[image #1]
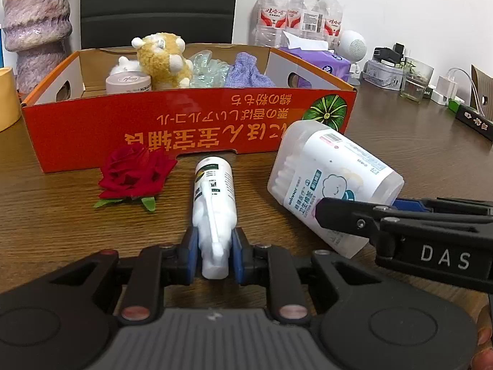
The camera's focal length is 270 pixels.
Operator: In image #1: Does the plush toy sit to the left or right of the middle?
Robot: Left
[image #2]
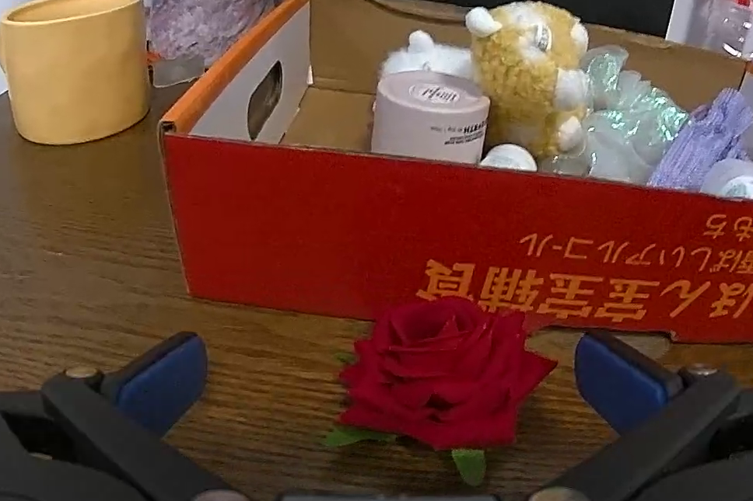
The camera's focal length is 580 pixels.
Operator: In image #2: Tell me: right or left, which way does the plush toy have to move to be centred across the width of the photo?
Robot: Left
